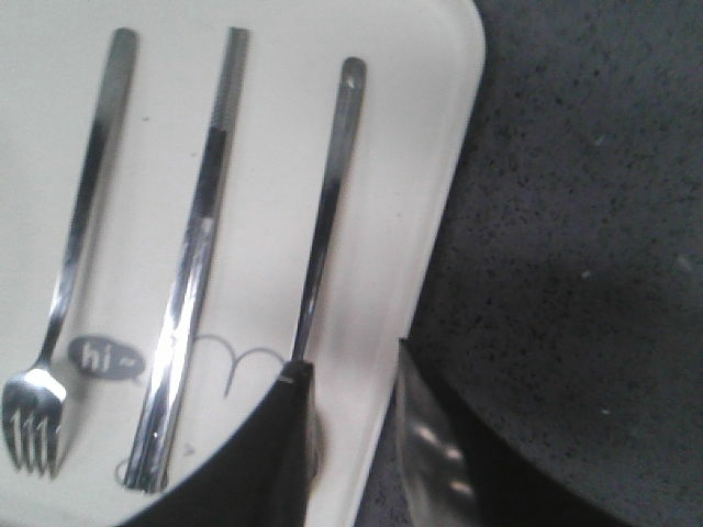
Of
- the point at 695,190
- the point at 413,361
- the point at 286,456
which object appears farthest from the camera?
the point at 695,190

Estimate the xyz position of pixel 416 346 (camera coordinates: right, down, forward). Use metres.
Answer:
(0.027, 0.038, 0.215)

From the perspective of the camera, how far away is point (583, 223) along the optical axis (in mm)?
213

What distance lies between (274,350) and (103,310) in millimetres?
70

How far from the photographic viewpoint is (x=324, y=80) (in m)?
0.214

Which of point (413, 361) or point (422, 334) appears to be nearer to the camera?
point (413, 361)

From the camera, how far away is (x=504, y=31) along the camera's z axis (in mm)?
214

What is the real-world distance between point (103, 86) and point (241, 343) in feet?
0.380

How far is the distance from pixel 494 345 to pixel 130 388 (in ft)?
0.479

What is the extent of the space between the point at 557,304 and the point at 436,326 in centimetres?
4.8

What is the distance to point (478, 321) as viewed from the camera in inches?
8.44

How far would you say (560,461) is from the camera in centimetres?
21.4

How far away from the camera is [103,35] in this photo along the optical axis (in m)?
0.217

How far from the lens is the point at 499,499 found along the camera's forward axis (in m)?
0.066

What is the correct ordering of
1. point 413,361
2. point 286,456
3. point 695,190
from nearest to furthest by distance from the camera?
point 286,456
point 413,361
point 695,190

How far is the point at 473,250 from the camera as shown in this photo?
0.215m

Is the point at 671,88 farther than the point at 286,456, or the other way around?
the point at 671,88

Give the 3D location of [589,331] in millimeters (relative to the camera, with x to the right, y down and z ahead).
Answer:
(94, 31, 213)

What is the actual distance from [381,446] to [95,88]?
0.183 metres

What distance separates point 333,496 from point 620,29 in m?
0.214

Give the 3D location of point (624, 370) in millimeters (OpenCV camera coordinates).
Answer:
(108, 47, 213)

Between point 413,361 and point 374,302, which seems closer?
point 413,361

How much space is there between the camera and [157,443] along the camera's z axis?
216mm
